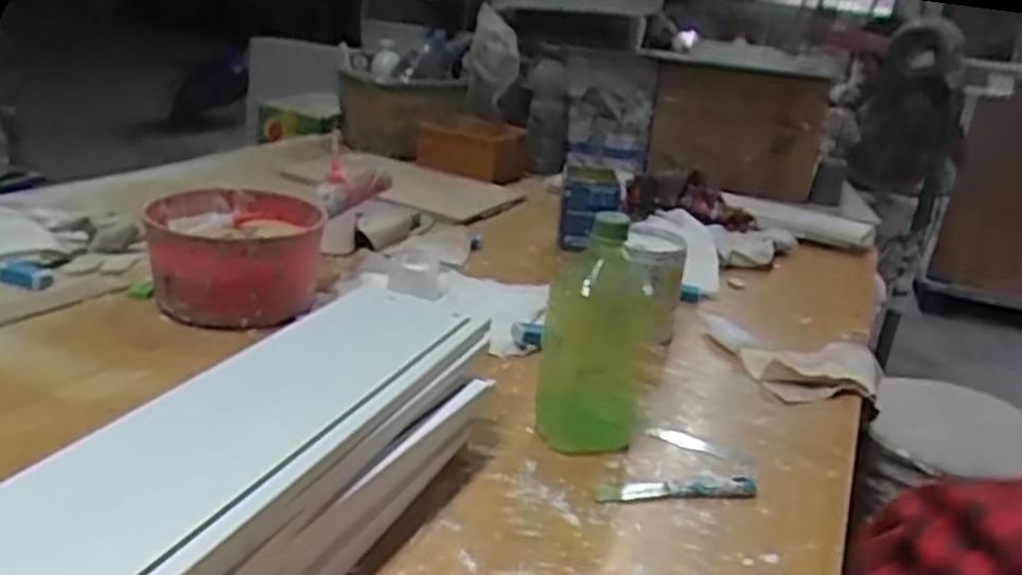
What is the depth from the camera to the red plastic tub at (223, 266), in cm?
93.1
